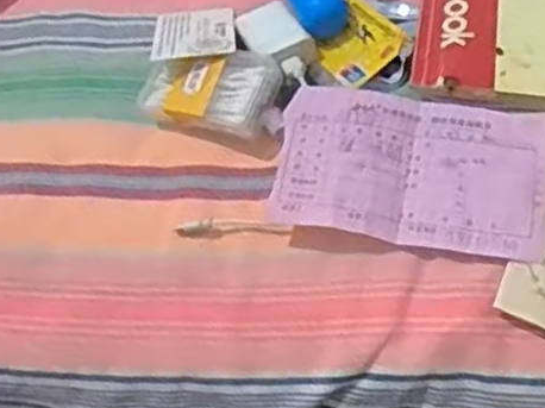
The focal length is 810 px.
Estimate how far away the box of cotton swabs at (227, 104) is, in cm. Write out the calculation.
Opposite edges: (151, 74), (275, 103)
Actual size ≈ 8.3 cm
Apparent size = √((275 - 151)² + (103 - 74)²) = 127 px
Depth = focal length × actual size / apparent size = 810 × 8.3 / 127 = 52.9 cm
